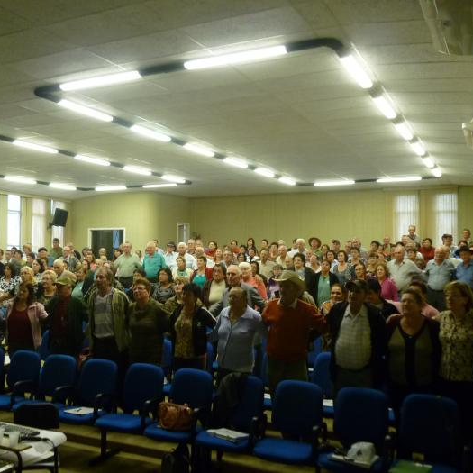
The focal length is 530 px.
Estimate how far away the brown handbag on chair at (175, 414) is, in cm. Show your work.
Edge pixels: (157, 418), (193, 418)
Real size ≈ 26.9 cm
Apparent size = 193 - 157 = 36 px
Distance = focal length × real size / apparent size = 530 × 26.9 / 36 = 396.0 cm
